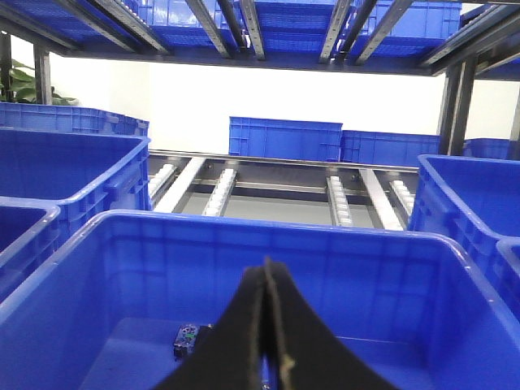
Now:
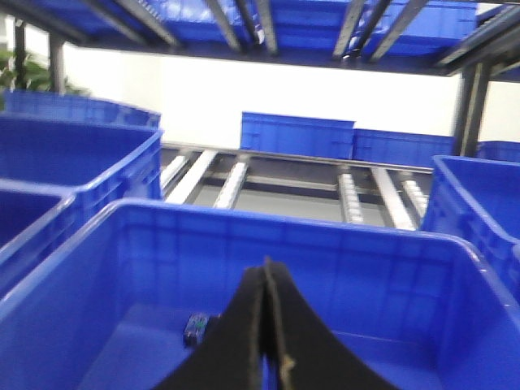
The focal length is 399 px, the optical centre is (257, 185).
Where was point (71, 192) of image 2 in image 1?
[56, 205]
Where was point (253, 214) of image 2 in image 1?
[240, 221]
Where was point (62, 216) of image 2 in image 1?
[48, 230]
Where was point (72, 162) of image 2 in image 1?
[59, 174]
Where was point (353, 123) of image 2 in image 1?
[340, 125]
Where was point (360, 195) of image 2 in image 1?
[348, 196]
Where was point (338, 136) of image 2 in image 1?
[326, 138]
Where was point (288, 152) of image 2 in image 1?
[277, 155]
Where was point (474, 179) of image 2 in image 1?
[459, 178]
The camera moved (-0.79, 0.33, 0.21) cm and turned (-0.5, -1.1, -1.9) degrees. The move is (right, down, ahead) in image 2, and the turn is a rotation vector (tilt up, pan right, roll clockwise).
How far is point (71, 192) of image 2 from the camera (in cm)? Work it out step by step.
Same point in image 1: (56, 205)
Lens distortion: small
With the camera's turn undone = (56, 205) rotated by (0.5, 1.1, 1.9) degrees = (65, 195)
Parallax in x = 65 - 71 = -6 px, too small to triangulate
Estimated depth ≈ 50.9 cm
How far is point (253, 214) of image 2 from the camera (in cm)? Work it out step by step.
Same point in image 1: (240, 221)
Lens distortion: small
With the camera's turn undone = (240, 221) rotated by (0.5, 1.1, 1.9) degrees = (247, 217)
Parallax in x = 247 - 253 = -6 px, too small to triangulate
Estimated depth ≈ 48.7 cm
